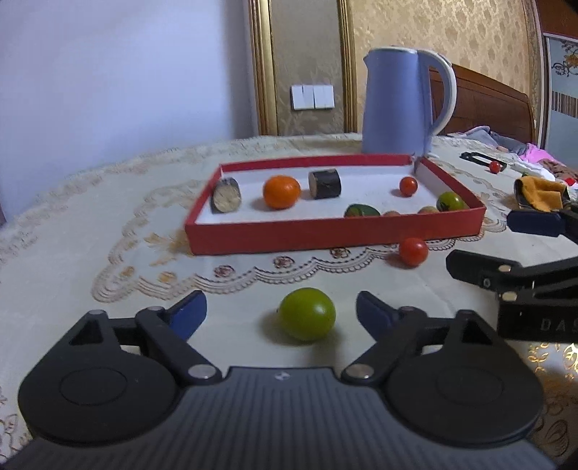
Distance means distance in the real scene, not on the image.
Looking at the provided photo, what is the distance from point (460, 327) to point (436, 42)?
1.591 m

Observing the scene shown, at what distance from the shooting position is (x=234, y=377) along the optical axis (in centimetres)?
5.9

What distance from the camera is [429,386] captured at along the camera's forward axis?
0.163ft

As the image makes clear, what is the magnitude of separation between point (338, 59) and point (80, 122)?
1.018 metres

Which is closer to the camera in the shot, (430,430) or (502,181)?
(430,430)

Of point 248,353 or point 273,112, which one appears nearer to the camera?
point 248,353

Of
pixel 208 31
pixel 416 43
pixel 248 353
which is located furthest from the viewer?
pixel 416 43

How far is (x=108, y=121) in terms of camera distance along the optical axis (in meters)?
0.785

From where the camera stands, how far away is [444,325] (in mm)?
79

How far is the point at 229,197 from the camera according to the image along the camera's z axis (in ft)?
1.035

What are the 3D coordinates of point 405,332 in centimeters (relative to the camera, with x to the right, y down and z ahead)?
(4.0, 3.4, 7.6)

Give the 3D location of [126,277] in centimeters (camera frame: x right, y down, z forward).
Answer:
(-14.6, 4.5, 22.1)

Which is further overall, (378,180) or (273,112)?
(273,112)

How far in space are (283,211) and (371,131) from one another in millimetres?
310

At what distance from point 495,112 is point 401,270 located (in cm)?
184.1

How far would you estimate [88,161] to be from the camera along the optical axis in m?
0.812

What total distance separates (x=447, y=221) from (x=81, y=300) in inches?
14.18

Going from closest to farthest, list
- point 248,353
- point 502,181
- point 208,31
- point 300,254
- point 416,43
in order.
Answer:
point 248,353 → point 300,254 → point 502,181 → point 208,31 → point 416,43

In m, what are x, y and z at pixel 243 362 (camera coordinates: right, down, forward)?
(-0.024, 0.081, 0.148)

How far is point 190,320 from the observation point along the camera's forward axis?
117 millimetres

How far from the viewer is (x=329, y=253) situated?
24.3 centimetres

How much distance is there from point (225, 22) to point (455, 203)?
38.70 inches

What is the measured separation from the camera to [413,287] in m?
0.194
